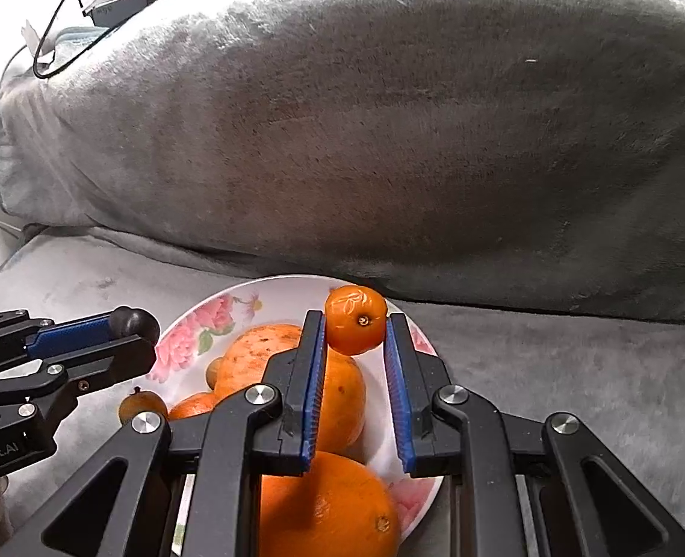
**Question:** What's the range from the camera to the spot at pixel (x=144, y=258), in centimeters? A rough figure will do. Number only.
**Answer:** 32

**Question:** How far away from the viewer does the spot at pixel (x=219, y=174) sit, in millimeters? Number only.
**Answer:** 199

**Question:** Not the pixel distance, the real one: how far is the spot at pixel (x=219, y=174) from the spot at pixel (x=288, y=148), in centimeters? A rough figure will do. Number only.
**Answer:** 5

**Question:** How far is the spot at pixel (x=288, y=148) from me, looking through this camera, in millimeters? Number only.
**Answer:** 173

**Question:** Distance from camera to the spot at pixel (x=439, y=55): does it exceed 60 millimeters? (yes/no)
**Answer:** Yes.

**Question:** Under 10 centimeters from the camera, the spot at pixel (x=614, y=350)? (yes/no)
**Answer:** No.

